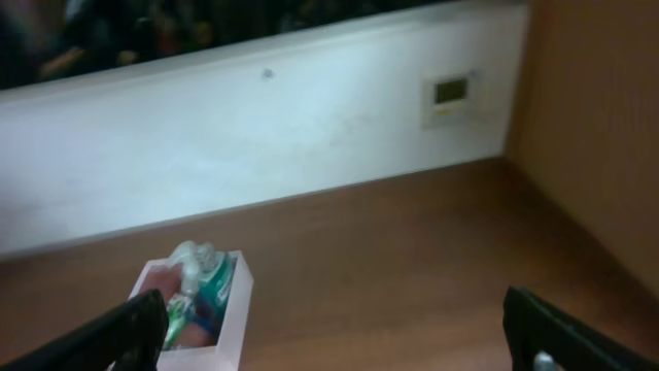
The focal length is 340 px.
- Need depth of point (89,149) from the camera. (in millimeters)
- It's about 767 millimeters away.
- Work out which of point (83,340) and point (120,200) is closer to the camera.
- Point (83,340) is closest.
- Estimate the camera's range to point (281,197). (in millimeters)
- Point (281,197) sits about 913 millimeters away.
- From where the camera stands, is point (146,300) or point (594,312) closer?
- It's point (146,300).
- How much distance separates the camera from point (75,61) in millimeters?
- Roughly 670 millimeters from the viewpoint.
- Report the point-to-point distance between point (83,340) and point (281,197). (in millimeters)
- Around 851 millimeters, point to point.
